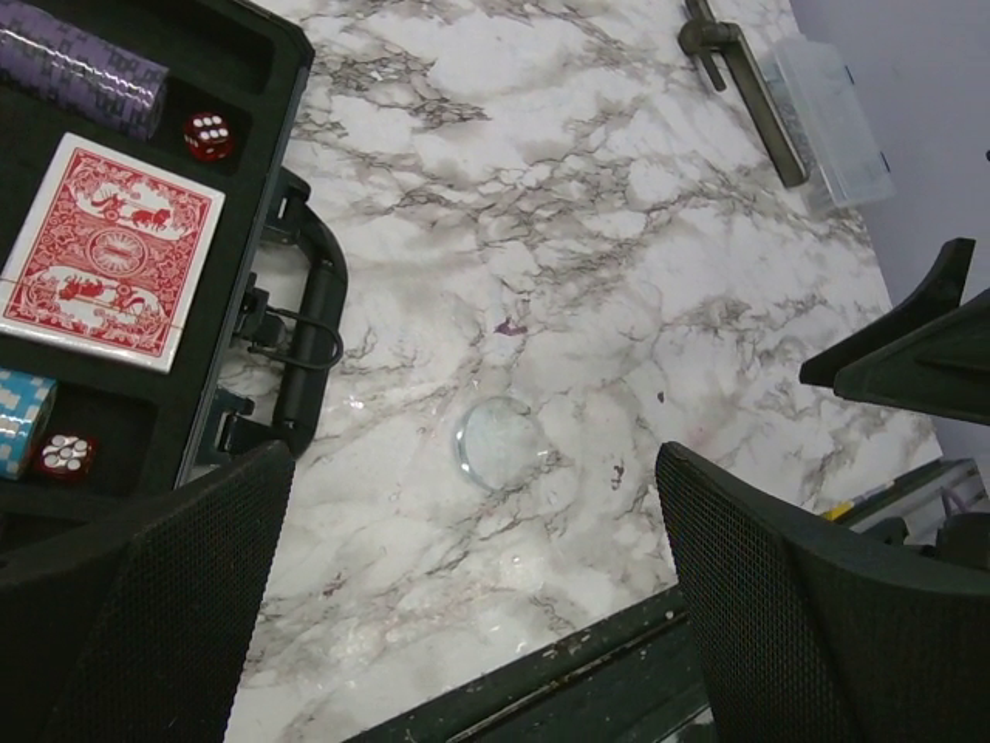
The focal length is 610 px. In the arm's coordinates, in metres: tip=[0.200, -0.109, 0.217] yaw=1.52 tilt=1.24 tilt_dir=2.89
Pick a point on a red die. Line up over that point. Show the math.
Red die: at (208, 132)
Spot straight below the gripper: (283, 519)
Error right in the picture ≈ -0.068 m
Error up in the picture ≈ 0.180 m
Picture right, in the arm's axes = (cos(yaw), sin(yaw)) = (cos(1.52), sin(1.52)) = (0.051, 0.999)
Picture up, in the arm's axes = (-sin(yaw), cos(yaw)) = (-0.999, 0.051)
Move = error right × picture right + error up × picture up = -0.068 × (0.051, 0.999) + 0.180 × (-0.999, 0.051) = (-0.183, -0.059) m
New position = tip + move = (0.200, -0.109) + (-0.183, -0.059) = (0.017, -0.168) m
Length of the move = √((-0.183)² + (-0.059)²) = 0.192 m
Lined up to begin with (within 0.02 m)? 0.192 ≥ 0.02, so no
